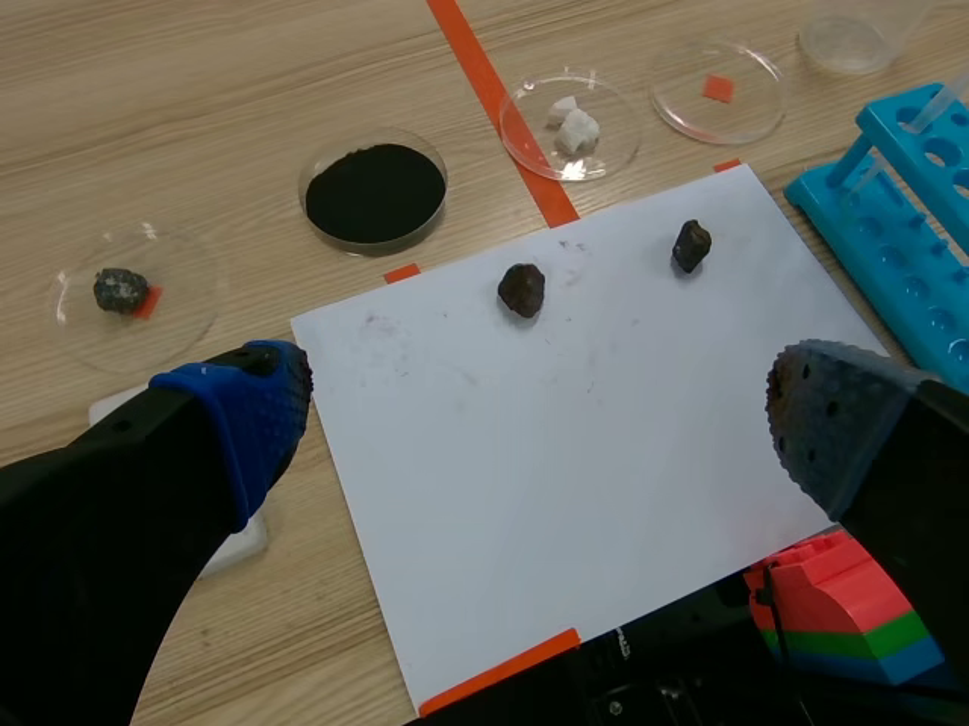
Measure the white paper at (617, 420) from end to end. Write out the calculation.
Actual span ≈ 29.7 cm
Endpoints: (351, 513), (869, 333)
Span in pixels = sqrt((869 - 351)^2 + (513 - 333)^2) = 548 px
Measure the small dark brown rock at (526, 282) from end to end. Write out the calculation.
Actual span ≈ 2.6 cm
Endpoints: (513, 310), (535, 267)
Span in pixels = sqrt((535 - 513)^2 + (310 - 267)^2) = 48 px
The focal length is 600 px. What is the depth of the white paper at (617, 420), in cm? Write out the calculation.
Depth = focal length * actual span / span in pixels = 600 * 29.7 / 548 = 32.5 cm
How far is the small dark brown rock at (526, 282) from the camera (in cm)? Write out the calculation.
Depth = focal length * actual span / span in pixels = 600 * 2.6 / 48 = 32.5 cm
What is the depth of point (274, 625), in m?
0.267
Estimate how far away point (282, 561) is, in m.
0.278
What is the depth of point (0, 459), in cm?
29.5
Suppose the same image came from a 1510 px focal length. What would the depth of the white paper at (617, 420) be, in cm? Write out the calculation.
Depth = focal length * actual span / span in pixels = 1510 * 29.7 / 548 = 81.8 cm
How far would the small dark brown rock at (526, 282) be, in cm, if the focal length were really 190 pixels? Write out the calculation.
Depth = focal length * actual span / span in pixels = 190 * 2.6 / 48 = 10.3 cm
